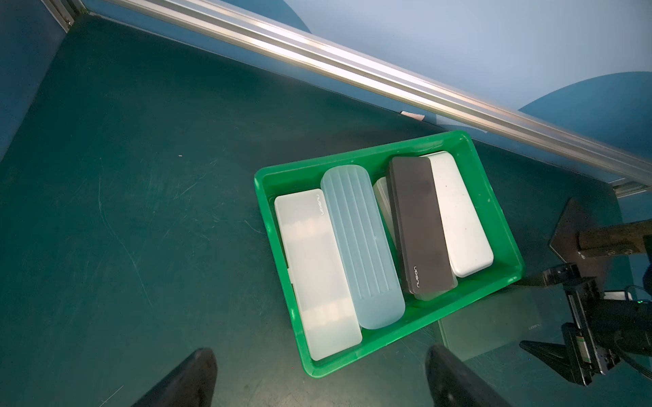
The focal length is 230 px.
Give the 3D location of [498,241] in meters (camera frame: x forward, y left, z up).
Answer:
(0.374, -0.288, -0.049)

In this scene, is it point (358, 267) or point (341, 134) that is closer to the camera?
point (358, 267)

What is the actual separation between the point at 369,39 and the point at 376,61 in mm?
32

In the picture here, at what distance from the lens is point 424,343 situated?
355 millimetres

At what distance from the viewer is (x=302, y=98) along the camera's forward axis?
0.397 m

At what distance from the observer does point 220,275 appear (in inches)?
12.08

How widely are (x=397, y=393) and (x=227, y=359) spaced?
0.800ft

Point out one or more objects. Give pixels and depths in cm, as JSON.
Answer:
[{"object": "pale blue ribbed case", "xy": [360, 246], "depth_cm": 31.3}, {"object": "storage box", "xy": [352, 156], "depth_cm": 33.3}, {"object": "frosted white case", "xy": [314, 275], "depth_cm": 28.4}, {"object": "black case", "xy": [419, 225], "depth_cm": 33.8}, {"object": "opaque white case", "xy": [459, 218], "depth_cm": 37.7}]

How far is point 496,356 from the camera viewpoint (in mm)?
377

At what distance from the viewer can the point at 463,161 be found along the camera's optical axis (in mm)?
399

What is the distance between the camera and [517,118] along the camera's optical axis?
432mm

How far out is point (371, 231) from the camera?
0.322 m

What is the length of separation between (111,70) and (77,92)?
52mm

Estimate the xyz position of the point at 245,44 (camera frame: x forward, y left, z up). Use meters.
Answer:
(0.345, 0.118, 0.234)

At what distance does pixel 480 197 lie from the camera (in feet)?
1.284

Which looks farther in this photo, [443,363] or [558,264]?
[558,264]

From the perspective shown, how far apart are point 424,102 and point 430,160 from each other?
10.6cm

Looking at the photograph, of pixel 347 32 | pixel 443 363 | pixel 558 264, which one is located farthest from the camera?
pixel 558 264
